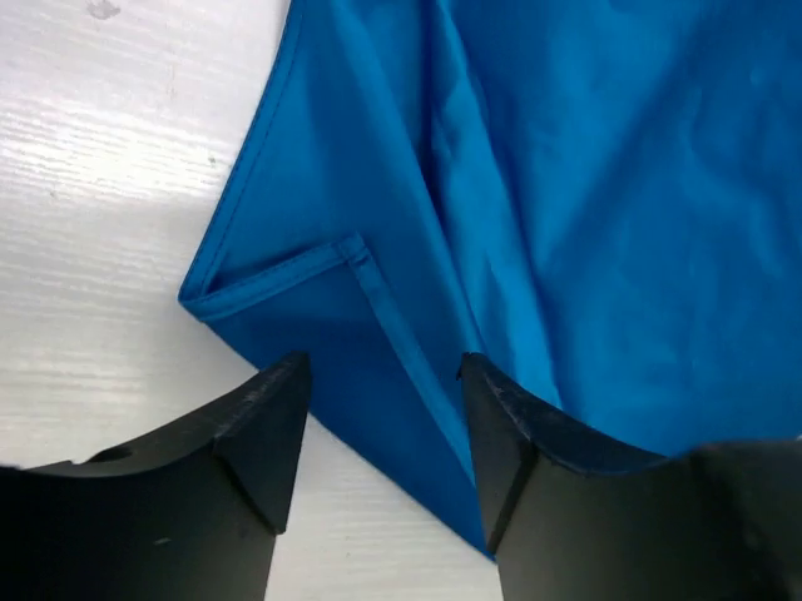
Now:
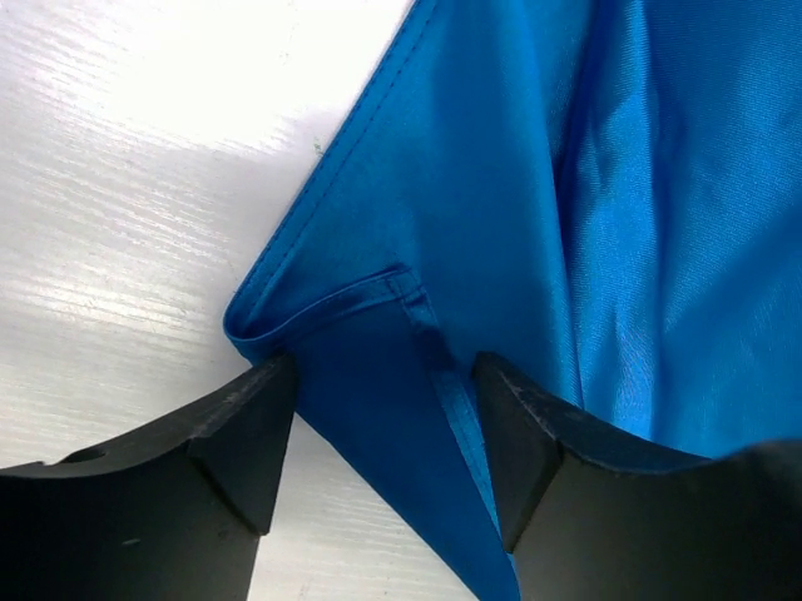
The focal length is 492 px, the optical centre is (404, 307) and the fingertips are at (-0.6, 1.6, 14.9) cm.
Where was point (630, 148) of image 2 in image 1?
[468, 124]
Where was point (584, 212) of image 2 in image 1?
[444, 179]
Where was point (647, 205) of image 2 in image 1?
[493, 167]
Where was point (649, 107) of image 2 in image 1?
[475, 90]
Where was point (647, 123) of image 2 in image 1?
[476, 103]
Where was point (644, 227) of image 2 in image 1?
[495, 184]
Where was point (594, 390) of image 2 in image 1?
[486, 323]
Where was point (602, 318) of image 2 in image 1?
[478, 260]
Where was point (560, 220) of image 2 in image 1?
[428, 188]
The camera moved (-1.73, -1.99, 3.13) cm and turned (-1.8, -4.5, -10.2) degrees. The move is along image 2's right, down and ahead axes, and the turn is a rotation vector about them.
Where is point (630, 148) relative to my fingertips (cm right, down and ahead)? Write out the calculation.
Match in image 1: (468, 124)
Lens distortion: small
Corrected for the turn = (468, 124) rotated by (1.8, 4.5, 10.2) degrees = (543, 121)
Disparity in x = 543 - 630 = -87 px
Pixels from centre = 543 - 404 = 139 px
Depth = (focal length * move right - pixels from centre * move ahead) / disparity = (492 * (-1.73) - 139 * 3.13) / (-87) = (-851.16 - 435.07) / (-87) = -1286.23 / (-87) = 14.8 cm
Right of the camera = (x - centre x) * depth / focal length = (630 - 404) * 14.8 / 492 = 6.8 cm
Down from the camera = (y - centre y) * depth / focal length = (148 - 307) * 14.8 / 492 = -4.8 cm
Offset = (right, down, depth) - fingertips = (6.8, -4.8, 14.8) - (-0.6, 1.6, 14.9) = (7.4, -6.4, -0.1) cm
Between the fingers? no
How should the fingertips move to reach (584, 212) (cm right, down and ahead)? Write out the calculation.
Match in image 1: (444, 179)
Lens distortion: small
Corrected for the turn = (444, 179) rotated by (1.8, 4.5, 10.2) degrees = (508, 174)
Disparity in x = 508 - 584 = -76 px
Pixels from centre = 508 - 404 = 104 px
Depth = (focal length * move right - pixels from centre * move ahead) / disparity = (492 * (-1.73) - 104 * 3.13) / (-76) = (-851.16 - 325.52) / (-76) = -1176.68 / (-76) = 15.5 cm
Right of the camera = (x - centre x) * depth / focal length = (584 - 404) * 15.5 / 492 = 5.7 cm
Down from the camera = (y - centre y) * depth / focal length = (212 - 307) * 15.5 / 492 = -3.0 cm
Offset = (right, down, depth) - fingertips = (5.7, -3.0, 15.5) - (-0.6, 1.6, 14.9) = (6.3, -4.6, 0.6) cm
Between the fingers? no
